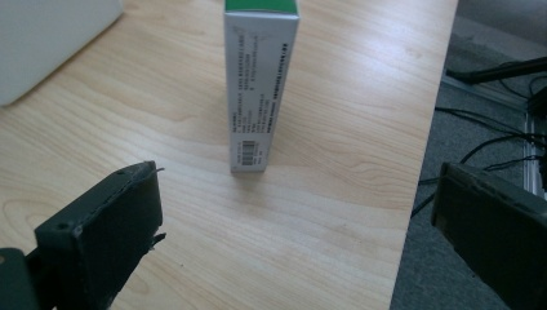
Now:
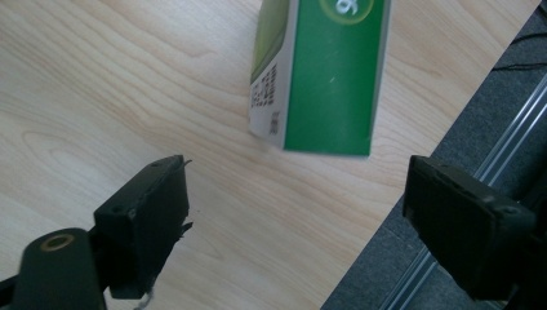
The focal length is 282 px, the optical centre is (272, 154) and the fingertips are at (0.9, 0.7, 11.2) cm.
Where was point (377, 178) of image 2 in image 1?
[375, 203]
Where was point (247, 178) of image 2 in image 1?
[234, 220]
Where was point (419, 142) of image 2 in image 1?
[403, 163]
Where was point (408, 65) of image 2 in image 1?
[363, 105]
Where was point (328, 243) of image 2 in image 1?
[345, 289]
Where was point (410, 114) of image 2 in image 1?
[383, 140]
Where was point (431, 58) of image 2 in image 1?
[381, 98]
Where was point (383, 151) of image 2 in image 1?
[371, 175]
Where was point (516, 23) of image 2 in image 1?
[436, 70]
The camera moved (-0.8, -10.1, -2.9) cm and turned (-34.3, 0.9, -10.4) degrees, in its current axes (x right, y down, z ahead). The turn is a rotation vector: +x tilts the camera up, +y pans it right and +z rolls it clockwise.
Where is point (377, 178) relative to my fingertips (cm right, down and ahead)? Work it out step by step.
Same point in image 1: (375, 203)
Lens distortion: small
Without the rotation = (375, 203) rotated by (34.3, -0.9, 10.4) degrees = (381, 47)
Disparity in y = 47 - 178 = -131 px
Pixels from centre = 47 - 154 = -107 px
Depth = (focal length * move down - pixels from centre * move ahead) / disparity = (282 * (-10.1) - (-107) * (-2.9)) / (-131) = (-2848.2 - 310.3) / (-131) = -3158.5 / (-131) = 24.1 cm
Right of the camera = (x - centre x) * depth / focal length = (377 - 272) * 24.1 / 282 = 9.0 cm
Down from the camera = (y - centre y) * depth / focal length = (178 - 154) * 24.1 / 282 = 2.1 cm
Offset = (right, down, depth) - fingertips = (9.0, 2.1, 24.1) - (0.9, 0.7, 11.2) = (8.1, 1.4, 12.9) cm
Between the fingers? no
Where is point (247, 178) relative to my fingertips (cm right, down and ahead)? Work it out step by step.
Same point in image 1: (234, 220)
Lens distortion: small
Without the rotation = (234, 220) rotated by (34.3, -0.9, 10.4) degrees = (232, 37)
Disparity in y = 37 - 178 = -141 px
Pixels from centre = 37 - 154 = -117 px
Depth = (focal length * move down - pixels from centre * move ahead) / disparity = (282 * (-10.1) - (-117) * (-2.9)) / (-141) = (-2848.2 - 339.3) / (-141) = -3187.5 / (-141) = 22.6 cm
Right of the camera = (x - centre x) * depth / focal length = (247 - 272) * 22.6 / 282 = -2.0 cm
Down from the camera = (y - centre y) * depth / focal length = (178 - 154) * 22.6 / 282 = 1.9 cm
Offset = (right, down, depth) - fingertips = (-2.0, 1.9, 22.6) - (0.9, 0.7, 11.2) = (-2.9, 1.2, 11.4) cm
Between the fingers? no
